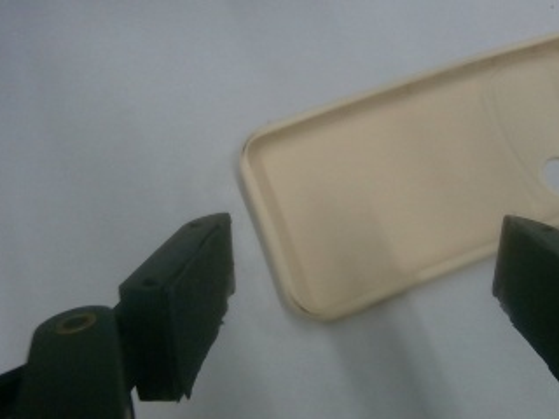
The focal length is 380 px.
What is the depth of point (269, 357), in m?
0.14
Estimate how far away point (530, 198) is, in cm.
16.4
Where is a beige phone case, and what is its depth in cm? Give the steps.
Pixel: (388, 178)
Edge pixels: (413, 78), (485, 254)
Apparent size = sqrt((485 - 413)^2 + (254 - 78)^2) = 190 px
Real size ≈ 8.5 cm
Depth = focal length * real size / apparent size = 380 * 8.5 / 190 = 17.0 cm
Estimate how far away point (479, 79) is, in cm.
17.8
